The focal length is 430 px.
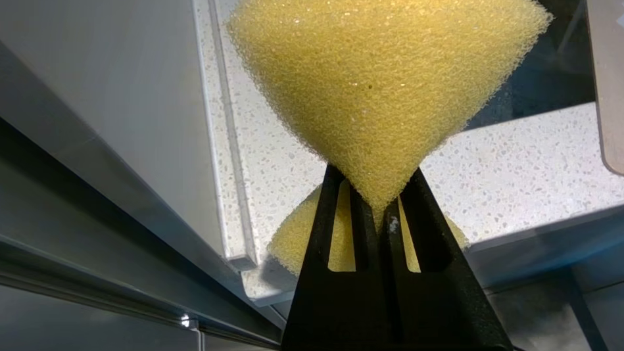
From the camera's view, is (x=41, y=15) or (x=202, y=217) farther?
(x=202, y=217)

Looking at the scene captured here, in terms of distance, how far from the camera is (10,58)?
102mm

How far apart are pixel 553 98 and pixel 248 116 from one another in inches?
19.66

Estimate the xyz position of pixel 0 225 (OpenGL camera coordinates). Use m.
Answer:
(-0.101, -0.016, -0.144)

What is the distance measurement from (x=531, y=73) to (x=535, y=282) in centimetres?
69.3

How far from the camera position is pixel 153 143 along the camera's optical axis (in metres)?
0.190

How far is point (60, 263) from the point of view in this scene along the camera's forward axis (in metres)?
0.176

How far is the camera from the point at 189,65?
303 mm

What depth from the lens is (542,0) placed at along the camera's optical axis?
2.350 ft

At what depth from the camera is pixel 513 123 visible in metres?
0.372

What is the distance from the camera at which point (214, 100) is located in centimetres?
34.2

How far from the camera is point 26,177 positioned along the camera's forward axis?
6.32 inches

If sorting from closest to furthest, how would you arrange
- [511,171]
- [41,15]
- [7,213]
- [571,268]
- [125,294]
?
1. [41,15]
2. [7,213]
3. [125,294]
4. [511,171]
5. [571,268]

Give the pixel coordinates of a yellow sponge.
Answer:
(383, 68)

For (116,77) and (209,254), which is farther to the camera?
(209,254)

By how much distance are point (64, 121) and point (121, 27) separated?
0.230 ft

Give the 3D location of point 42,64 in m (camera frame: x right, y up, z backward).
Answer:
(-0.070, 0.029, -0.113)

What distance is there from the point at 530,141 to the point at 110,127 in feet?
1.109
